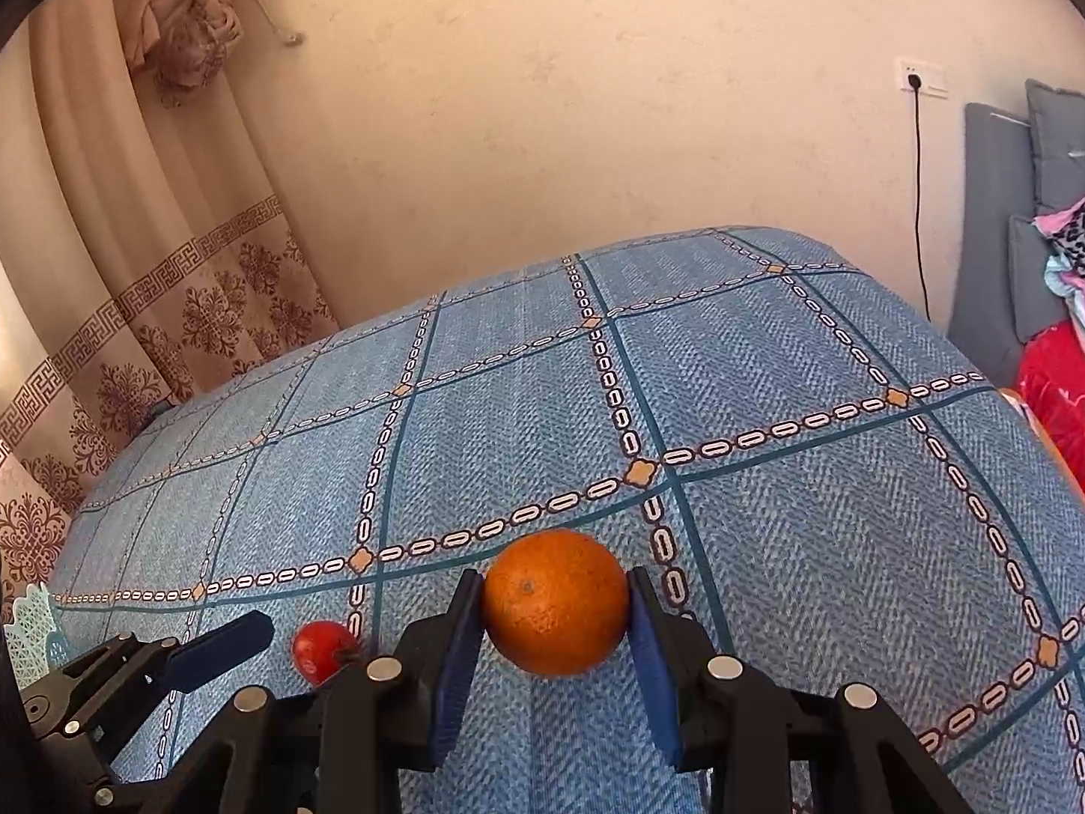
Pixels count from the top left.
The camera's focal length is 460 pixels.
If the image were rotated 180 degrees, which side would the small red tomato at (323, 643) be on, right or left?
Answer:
Right
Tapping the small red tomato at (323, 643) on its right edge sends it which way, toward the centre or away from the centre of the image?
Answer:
Away from the centre
